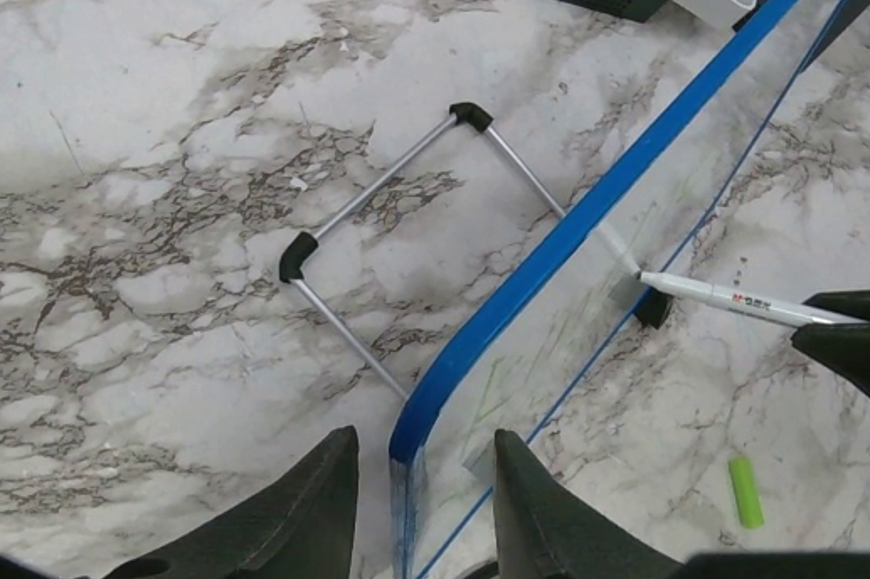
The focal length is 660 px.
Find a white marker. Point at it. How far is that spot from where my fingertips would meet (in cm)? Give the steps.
Where the fingertips would meet: pixel (424, 445), depth ~ 14.9 cm
White marker: pixel (779, 312), depth ~ 26.5 cm
Forward = object depth - fingertip depth = 26.5 - 14.9 = 11.6 cm
Right of the fingertips ~ 13.8 cm
Down from the fingertips ~ -3.9 cm
Distance = sqrt(forward**2 + right**2 + down**2) = sqrt(11.6**2 + 13.8**2 + (-3.9)**2) = 18.4 cm
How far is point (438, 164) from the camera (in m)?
0.364
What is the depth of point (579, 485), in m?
0.362
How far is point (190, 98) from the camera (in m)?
0.316
